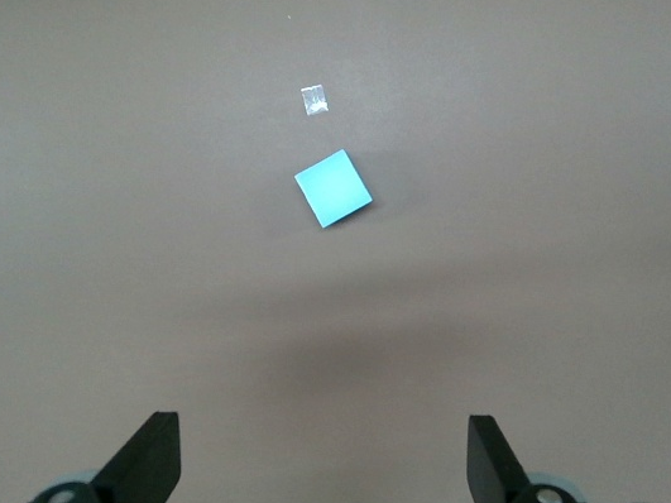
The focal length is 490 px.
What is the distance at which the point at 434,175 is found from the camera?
554 millimetres

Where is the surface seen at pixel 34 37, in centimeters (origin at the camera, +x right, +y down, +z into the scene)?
(-33.5, -23.9, 55.1)

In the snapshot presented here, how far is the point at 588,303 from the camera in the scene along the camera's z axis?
0.57 metres

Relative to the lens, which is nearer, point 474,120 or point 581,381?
point 474,120

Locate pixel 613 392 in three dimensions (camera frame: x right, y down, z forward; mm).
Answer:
(340, 172, 585)

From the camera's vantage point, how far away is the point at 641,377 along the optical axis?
22.83 inches

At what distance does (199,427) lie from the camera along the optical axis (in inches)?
24.40

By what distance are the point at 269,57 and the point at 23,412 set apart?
53.0 centimetres

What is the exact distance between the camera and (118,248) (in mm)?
587

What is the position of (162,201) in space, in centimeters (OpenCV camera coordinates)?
(-20.0, -5.8, 57.5)

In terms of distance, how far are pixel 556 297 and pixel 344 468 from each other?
0.34m

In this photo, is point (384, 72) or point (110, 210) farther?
point (110, 210)

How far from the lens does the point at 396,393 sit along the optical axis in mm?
600

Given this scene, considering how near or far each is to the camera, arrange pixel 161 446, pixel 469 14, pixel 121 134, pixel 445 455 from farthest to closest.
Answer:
pixel 445 455 > pixel 121 134 > pixel 469 14 > pixel 161 446

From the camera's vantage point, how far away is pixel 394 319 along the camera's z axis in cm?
58.4

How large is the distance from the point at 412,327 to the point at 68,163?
444 millimetres

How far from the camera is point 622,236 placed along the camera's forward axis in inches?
21.78

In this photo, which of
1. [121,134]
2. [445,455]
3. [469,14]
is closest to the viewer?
[469,14]

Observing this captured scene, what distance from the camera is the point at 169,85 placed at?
1.810 ft

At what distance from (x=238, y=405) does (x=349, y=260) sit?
8.94 inches

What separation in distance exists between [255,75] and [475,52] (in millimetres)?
245

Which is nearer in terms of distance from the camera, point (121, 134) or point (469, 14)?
point (469, 14)

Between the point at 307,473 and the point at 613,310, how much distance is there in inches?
16.73
